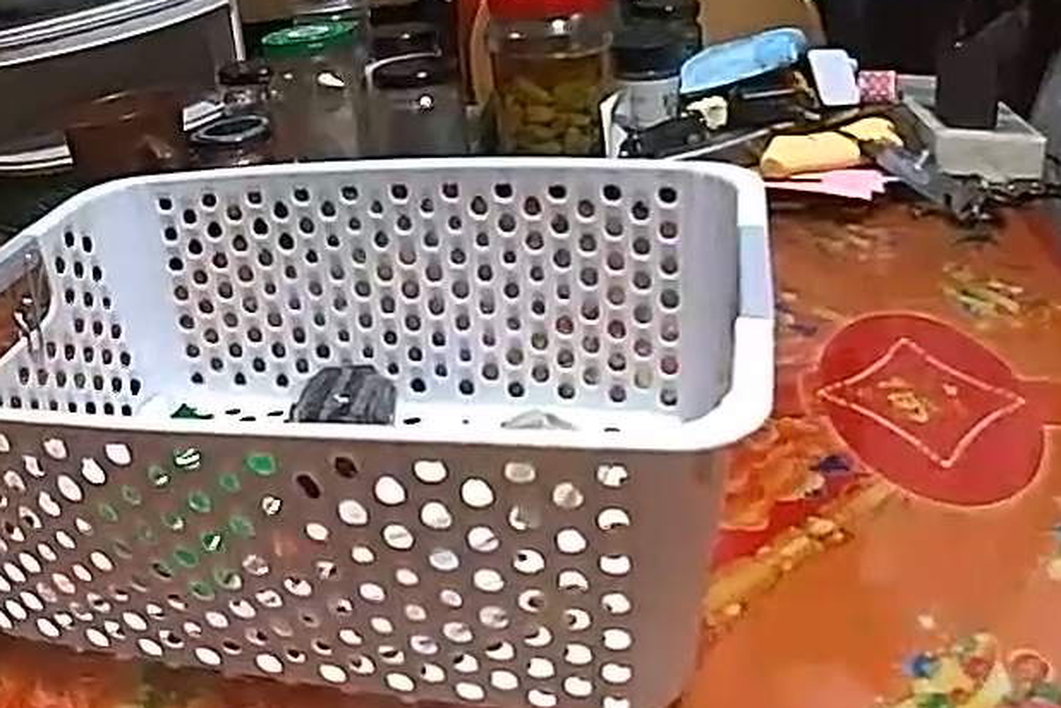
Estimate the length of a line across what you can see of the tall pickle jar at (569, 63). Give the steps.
Real span ≈ 8.6 cm
Endpoints: (491, 63), (612, 63)
Span in the image = 612 - 491 = 121 px
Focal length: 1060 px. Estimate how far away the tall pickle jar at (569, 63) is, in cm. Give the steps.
Distance = focal length · real span / span in the image = 1060 · 8.6 / 121 = 75.3 cm
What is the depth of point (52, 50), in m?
0.698
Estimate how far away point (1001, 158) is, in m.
0.687
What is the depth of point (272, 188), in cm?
46.2
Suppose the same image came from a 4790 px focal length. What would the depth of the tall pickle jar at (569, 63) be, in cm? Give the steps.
Distance = focal length · real span / span in the image = 4790 · 8.6 / 121 = 340.4 cm
